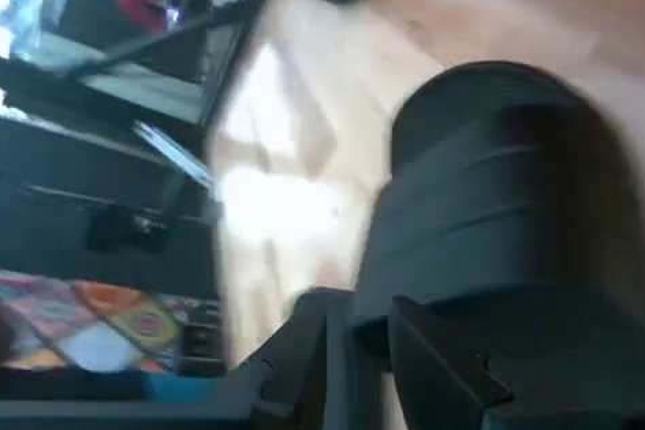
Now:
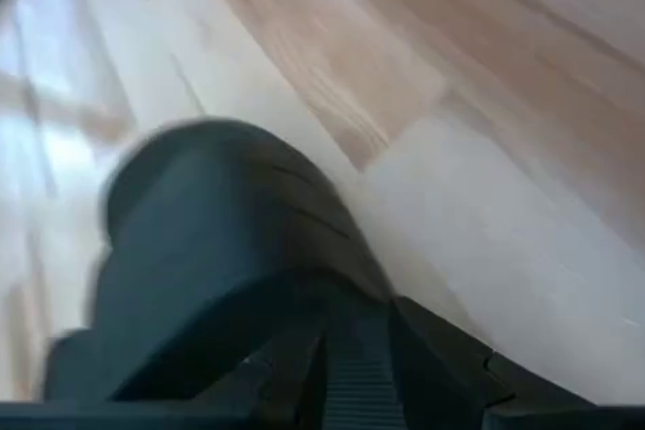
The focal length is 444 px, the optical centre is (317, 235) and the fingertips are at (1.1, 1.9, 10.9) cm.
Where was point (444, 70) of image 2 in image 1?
[588, 29]
